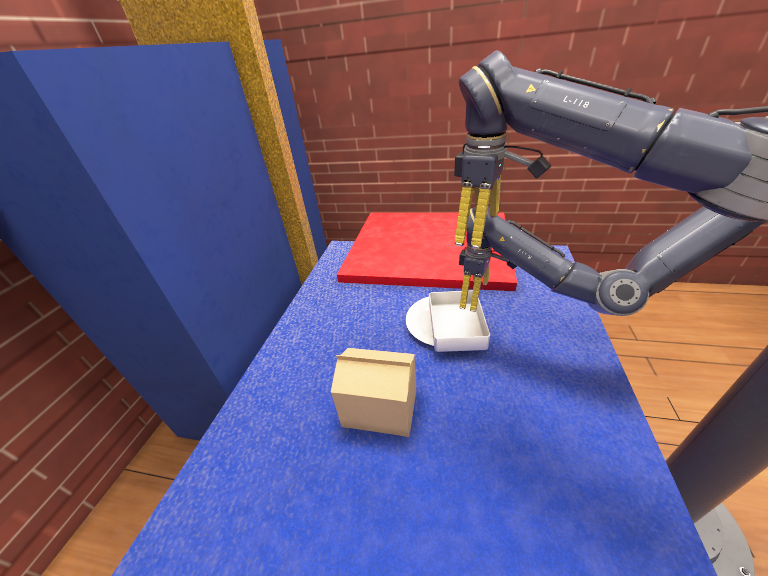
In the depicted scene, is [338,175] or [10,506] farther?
[338,175]

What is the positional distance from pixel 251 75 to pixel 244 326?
1.014 metres

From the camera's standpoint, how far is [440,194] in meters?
2.287

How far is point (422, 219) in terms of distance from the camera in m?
1.689

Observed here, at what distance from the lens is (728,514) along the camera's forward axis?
3.968 ft

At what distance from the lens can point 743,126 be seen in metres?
0.376

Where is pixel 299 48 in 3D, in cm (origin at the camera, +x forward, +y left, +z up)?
(192.8, 49.6, 140.7)

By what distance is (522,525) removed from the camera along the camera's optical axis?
65.1 centimetres

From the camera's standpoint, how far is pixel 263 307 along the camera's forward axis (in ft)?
5.087

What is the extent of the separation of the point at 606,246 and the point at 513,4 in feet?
5.159

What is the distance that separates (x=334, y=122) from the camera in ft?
7.021

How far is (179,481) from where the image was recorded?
30.71 inches

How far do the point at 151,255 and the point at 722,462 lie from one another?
169.3 cm

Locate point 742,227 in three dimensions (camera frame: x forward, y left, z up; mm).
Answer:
(670, -732, 124)

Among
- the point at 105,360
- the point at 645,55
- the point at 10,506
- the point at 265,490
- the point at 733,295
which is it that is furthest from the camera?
the point at 733,295

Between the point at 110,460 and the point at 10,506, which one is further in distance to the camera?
the point at 110,460

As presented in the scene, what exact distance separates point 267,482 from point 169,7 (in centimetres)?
163.4

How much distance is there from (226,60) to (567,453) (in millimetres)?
1663

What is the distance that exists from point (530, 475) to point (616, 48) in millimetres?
2049

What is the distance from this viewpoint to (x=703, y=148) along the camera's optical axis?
1.217 ft

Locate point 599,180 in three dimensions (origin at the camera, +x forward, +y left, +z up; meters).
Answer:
(2.031, -1.333, 0.665)

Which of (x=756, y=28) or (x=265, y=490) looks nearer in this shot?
(x=265, y=490)

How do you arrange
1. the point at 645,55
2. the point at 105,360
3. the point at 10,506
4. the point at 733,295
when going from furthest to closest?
1. the point at 733,295
2. the point at 645,55
3. the point at 105,360
4. the point at 10,506
